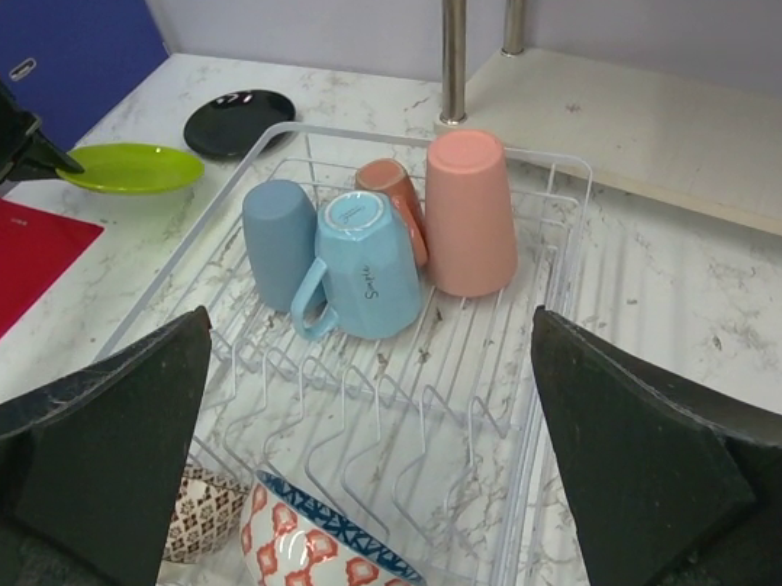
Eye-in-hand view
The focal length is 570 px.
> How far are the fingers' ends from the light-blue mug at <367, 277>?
28.3 cm.
